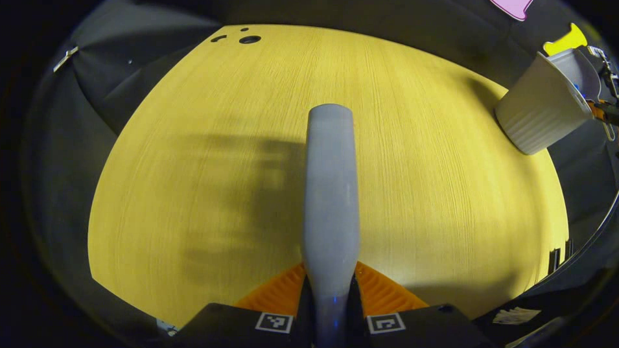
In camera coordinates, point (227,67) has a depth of 0.343 m.
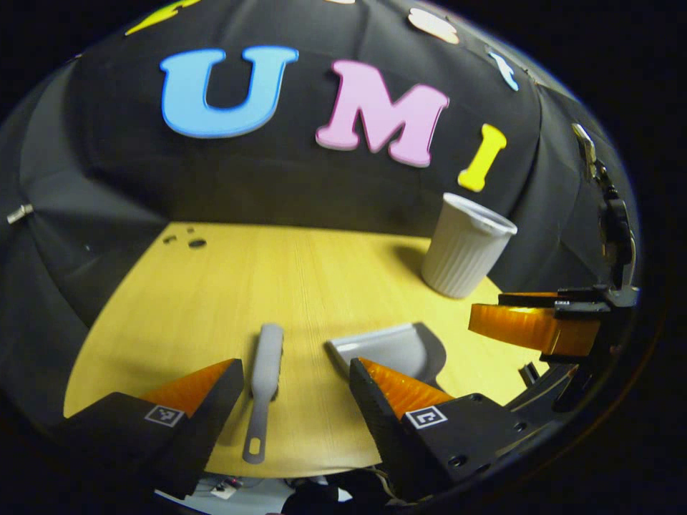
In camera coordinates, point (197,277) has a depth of 0.454 m.
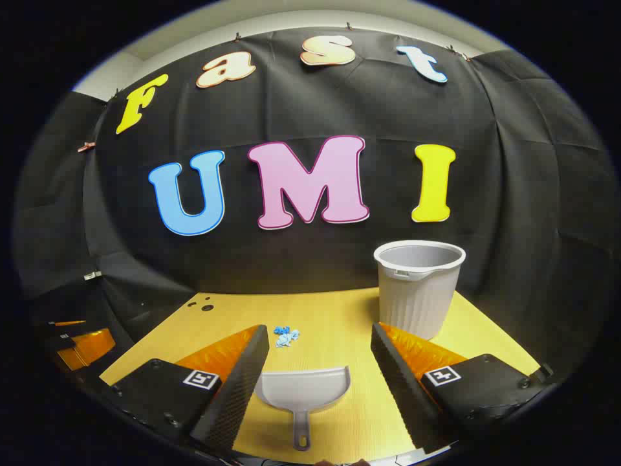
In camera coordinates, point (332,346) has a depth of 0.476 m.
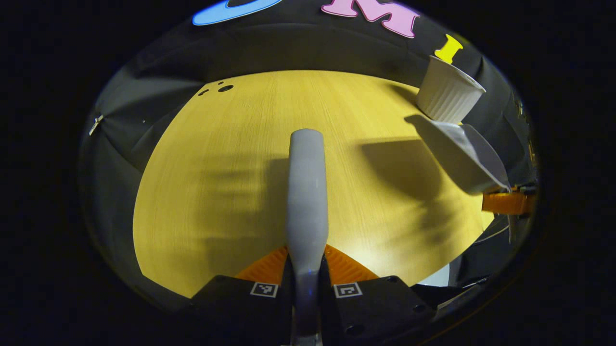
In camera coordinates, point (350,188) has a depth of 0.219 m.
